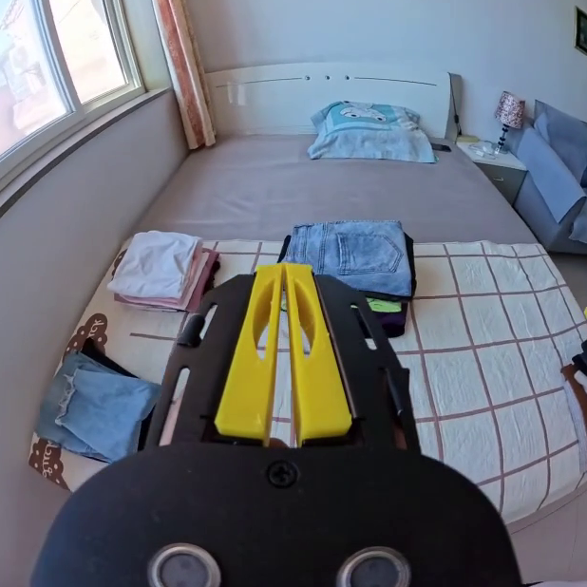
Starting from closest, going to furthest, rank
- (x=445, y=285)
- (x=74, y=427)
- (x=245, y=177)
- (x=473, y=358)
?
(x=74, y=427) → (x=473, y=358) → (x=445, y=285) → (x=245, y=177)

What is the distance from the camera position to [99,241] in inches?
39.07

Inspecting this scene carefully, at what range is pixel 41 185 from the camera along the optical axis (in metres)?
0.63

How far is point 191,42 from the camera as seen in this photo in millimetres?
1200

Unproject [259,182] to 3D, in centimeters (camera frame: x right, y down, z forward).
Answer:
(-18.4, -62.0, 140.4)

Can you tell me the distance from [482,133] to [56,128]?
3.08m

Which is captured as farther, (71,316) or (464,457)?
(71,316)

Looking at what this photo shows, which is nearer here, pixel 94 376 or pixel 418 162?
pixel 94 376

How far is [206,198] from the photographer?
134.1 centimetres

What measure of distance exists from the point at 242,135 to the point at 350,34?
119.7 centimetres

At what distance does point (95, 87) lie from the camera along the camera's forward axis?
1.02 metres

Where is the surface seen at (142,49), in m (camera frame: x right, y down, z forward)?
(-1.034, -1.690, 1.152)

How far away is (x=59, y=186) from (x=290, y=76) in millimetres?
1781

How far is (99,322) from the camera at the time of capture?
854mm

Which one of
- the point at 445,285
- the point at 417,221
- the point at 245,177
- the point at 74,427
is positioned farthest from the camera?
the point at 245,177

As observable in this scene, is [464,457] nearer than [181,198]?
Yes

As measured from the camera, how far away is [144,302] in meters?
0.82

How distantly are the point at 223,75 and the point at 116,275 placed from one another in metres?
1.85

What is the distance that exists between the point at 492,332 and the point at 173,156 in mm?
2035

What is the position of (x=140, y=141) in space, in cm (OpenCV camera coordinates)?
(-87.2, -86.3, 119.9)

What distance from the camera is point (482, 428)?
578mm

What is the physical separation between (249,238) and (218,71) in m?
1.63

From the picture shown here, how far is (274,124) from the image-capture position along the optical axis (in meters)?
1.87
